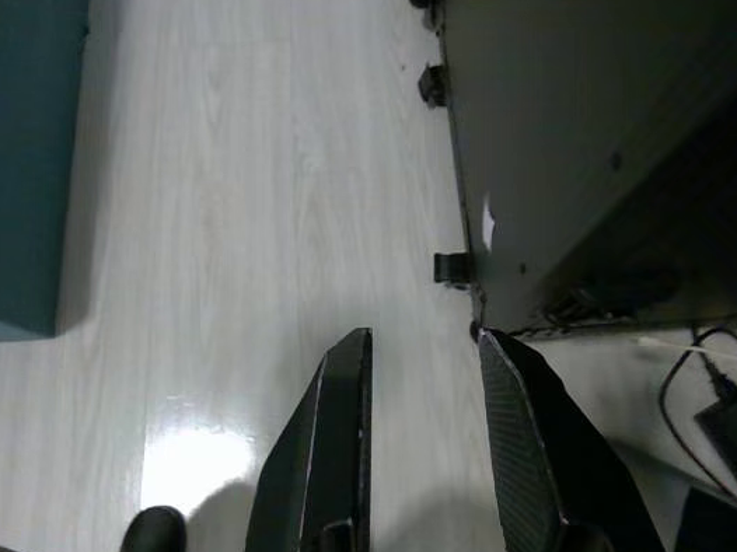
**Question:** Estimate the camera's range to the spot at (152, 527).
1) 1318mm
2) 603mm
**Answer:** 2

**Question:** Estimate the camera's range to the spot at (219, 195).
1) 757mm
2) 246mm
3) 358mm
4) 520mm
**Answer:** 1

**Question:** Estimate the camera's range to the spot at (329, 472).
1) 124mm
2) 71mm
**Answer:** 2

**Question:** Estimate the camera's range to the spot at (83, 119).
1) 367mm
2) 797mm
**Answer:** 2

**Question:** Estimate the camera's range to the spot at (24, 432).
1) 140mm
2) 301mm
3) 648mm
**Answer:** 3

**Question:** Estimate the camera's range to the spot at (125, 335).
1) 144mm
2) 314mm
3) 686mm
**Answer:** 3

